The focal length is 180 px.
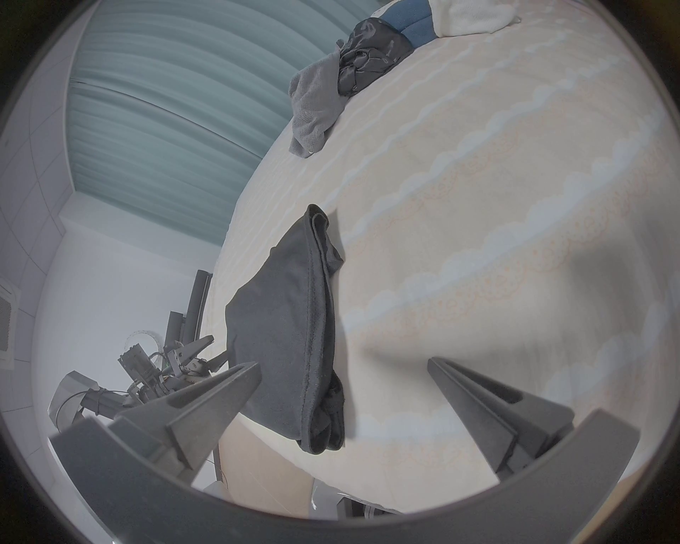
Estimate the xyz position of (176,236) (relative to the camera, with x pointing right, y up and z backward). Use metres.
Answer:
(-2.223, 0.486, -1.975)

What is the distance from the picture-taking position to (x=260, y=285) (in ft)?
0.822

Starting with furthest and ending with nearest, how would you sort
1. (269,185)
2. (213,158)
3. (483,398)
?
(213,158) > (269,185) > (483,398)

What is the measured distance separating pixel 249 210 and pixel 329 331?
2.318 feet

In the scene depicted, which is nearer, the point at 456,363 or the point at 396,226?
the point at 456,363

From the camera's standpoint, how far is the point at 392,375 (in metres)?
0.100

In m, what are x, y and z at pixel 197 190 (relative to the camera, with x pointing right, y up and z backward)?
(-1.517, 0.875, -1.555)

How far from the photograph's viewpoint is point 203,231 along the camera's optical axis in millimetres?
2090

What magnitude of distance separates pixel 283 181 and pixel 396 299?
0.424 m

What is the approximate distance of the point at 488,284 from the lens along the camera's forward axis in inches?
3.02

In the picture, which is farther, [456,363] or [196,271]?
[196,271]

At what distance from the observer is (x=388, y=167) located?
0.156 meters

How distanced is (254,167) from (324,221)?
178.5cm

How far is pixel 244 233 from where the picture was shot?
58.9 centimetres

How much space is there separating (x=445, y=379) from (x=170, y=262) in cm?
291.7

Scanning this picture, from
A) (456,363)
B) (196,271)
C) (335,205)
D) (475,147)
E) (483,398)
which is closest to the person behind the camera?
(483,398)

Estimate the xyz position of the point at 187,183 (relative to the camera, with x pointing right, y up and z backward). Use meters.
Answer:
(-1.579, 0.923, -1.454)

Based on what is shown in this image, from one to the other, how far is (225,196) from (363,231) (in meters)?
2.142

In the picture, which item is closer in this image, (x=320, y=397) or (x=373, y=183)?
(x=320, y=397)

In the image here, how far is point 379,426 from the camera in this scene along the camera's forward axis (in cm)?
9.3

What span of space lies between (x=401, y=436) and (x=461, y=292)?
8.9 cm

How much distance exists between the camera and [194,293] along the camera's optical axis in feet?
6.594

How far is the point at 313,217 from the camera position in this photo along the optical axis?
0.177 meters
